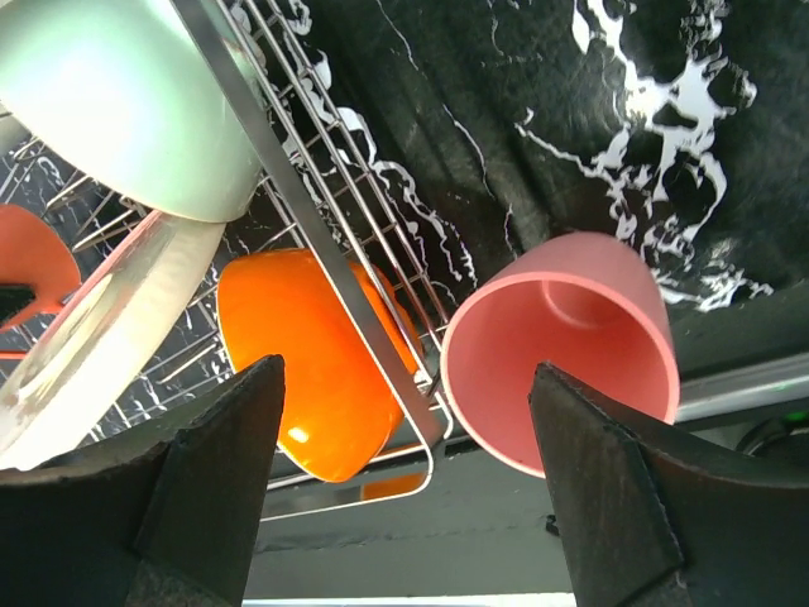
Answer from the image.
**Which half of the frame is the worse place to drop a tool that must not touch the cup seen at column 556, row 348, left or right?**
right

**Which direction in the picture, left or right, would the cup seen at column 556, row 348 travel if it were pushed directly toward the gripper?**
left

